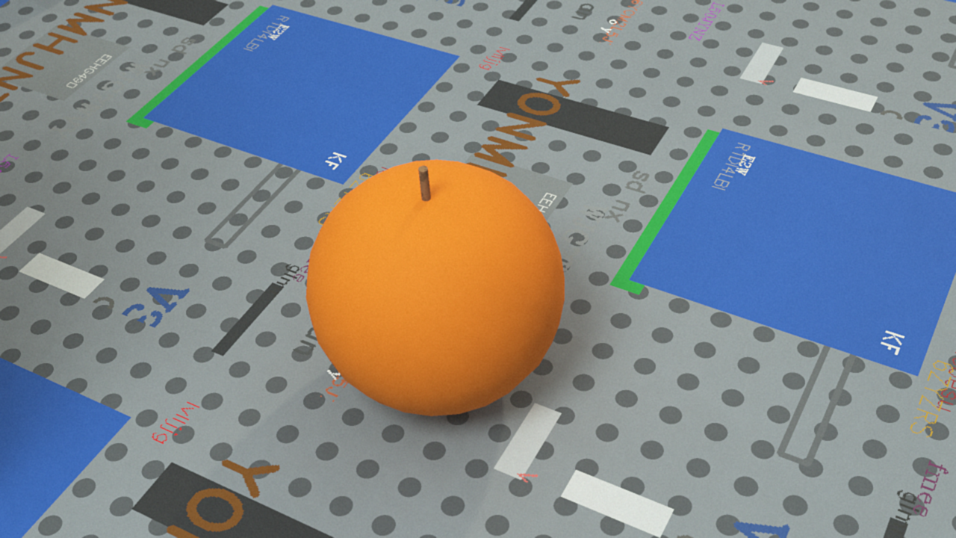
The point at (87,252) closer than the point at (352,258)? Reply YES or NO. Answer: NO
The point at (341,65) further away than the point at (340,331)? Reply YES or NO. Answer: YES
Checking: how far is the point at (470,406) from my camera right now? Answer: 0.323 m
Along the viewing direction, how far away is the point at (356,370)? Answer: 0.316 m
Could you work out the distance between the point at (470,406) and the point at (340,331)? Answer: 0.041 m
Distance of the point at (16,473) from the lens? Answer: 0.340 m
